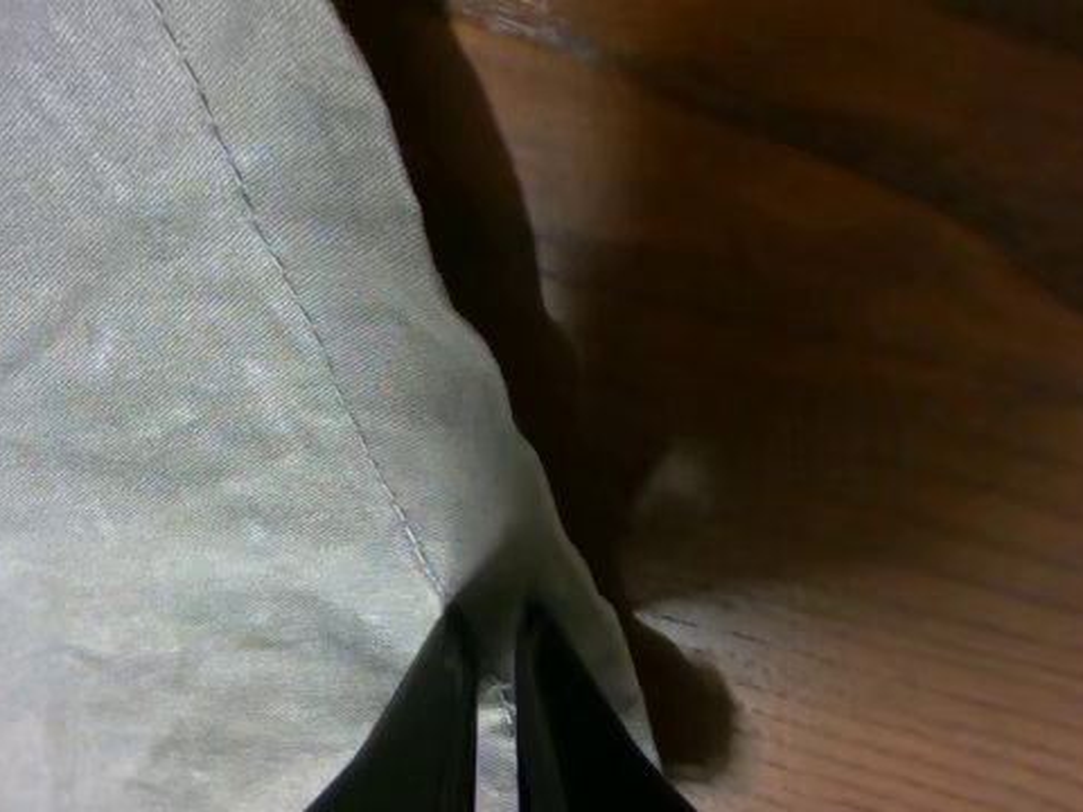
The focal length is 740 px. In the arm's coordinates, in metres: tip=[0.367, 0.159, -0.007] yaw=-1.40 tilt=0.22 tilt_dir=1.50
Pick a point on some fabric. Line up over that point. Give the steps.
Fabric: pixel (161, 474)
Spot straight below the gripper: (497, 649)
Offset right in the image ~ -0.045 m
Offset up in the image ~ 0.023 m
Image right, in the arm's axes = (cos(yaw), sin(yaw)) = (cos(-1.40), sin(-1.40)) = (0.170, -0.985)
Image up, in the arm's axes = (-sin(yaw), cos(yaw)) = (0.985, 0.170)
Move = offset right * image right + offset up * image up = -0.045 * (0.170, -0.985) + 0.023 * (0.985, 0.170) = (0.015, 0.048) m
New position = tip + move = (0.367, 0.159) + (0.015, 0.048) = (0.382, 0.207) m
Distance to move = sqrt(0.015**2 + 0.048**2) = 0.050 m
Already lined up (within 0.02 m)? 0.050 >= 0.02, so no
